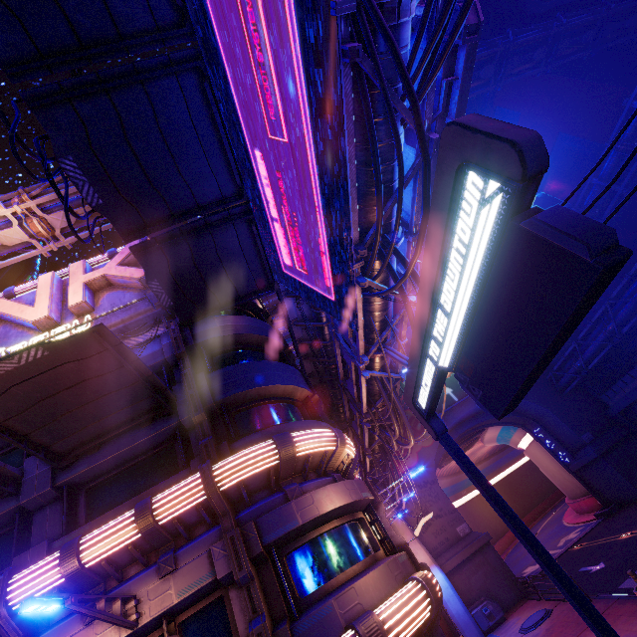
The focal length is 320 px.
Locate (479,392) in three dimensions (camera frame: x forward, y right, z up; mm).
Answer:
(4066, 2052, -947)

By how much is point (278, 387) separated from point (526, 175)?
11.1 m

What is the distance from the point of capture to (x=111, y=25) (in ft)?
23.4

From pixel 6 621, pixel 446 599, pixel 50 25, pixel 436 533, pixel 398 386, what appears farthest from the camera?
pixel 436 533

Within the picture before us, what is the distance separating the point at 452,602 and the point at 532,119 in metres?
45.1

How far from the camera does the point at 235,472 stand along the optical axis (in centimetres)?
884

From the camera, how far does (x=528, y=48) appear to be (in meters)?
23.1

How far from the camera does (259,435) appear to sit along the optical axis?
10336mm

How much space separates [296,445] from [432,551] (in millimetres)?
22799

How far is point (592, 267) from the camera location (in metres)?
2.18

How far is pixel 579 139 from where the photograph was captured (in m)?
32.3

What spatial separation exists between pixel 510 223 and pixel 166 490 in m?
9.98

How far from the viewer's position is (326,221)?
320 inches

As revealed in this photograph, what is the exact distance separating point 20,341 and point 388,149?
15571 millimetres

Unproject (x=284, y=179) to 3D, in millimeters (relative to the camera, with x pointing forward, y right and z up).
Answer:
(8305, -895, 3620)

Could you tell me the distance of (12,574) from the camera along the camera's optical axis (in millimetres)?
7883

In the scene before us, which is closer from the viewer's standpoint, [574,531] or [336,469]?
[336,469]

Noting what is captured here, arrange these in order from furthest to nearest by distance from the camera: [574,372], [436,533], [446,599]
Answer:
[574,372]
[436,533]
[446,599]

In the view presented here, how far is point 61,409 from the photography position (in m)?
9.37

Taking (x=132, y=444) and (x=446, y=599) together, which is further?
(x=446, y=599)

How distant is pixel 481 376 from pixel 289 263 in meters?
8.23

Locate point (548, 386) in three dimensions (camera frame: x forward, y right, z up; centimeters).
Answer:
(3197, 2313, -684)

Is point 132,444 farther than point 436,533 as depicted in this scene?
No
